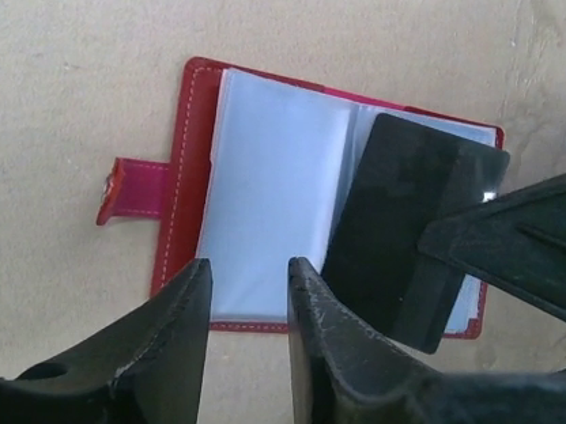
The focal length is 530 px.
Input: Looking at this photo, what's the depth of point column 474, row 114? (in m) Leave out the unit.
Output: 0.256
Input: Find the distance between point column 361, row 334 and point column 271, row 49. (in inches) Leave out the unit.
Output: 5.9
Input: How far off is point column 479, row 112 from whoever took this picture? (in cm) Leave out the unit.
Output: 25.7
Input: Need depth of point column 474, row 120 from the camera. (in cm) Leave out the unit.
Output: 25.7
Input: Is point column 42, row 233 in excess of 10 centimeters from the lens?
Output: Yep
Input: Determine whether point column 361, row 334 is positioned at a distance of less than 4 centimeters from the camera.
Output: Nope
